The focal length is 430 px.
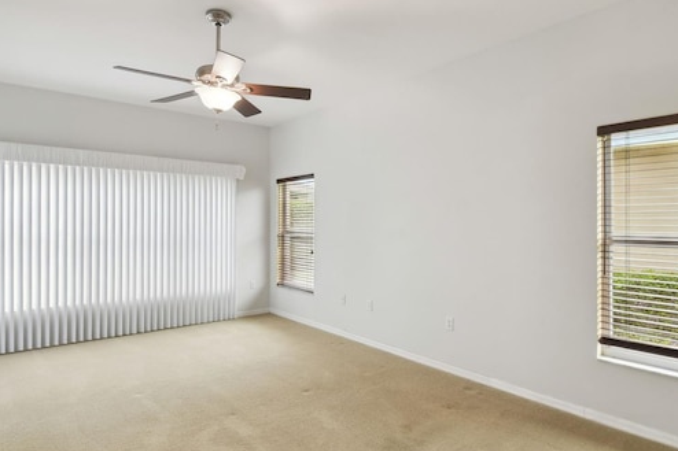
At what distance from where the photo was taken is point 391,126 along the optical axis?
4.60 meters

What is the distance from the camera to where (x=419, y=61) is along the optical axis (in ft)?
13.1

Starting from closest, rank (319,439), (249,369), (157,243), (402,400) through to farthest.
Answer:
(319,439) < (402,400) < (249,369) < (157,243)

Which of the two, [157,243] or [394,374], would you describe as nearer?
[394,374]

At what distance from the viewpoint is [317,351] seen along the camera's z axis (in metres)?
4.60

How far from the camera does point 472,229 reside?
12.6ft

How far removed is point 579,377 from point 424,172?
215 cm

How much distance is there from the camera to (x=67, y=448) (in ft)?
8.40

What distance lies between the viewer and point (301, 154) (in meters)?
5.92

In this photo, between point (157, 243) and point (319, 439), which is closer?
point (319, 439)

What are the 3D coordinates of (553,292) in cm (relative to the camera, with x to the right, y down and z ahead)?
(160, 51, 331)

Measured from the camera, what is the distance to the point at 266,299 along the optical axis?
6.55m

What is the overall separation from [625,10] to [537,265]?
1.83 meters

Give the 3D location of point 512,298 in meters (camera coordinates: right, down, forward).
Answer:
(1.40, 0.59, 3.56)

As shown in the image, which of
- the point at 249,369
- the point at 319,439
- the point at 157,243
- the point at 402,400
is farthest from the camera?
the point at 157,243

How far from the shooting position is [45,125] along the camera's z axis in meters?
4.70

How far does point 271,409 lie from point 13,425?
5.71 ft

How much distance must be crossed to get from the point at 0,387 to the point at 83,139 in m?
2.77

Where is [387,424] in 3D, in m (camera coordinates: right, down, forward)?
(0.33, 1.36, 2.96)

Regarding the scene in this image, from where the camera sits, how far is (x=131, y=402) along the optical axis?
325cm

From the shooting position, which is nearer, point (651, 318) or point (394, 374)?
point (651, 318)

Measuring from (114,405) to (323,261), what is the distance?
9.63ft

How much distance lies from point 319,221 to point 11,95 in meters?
3.66
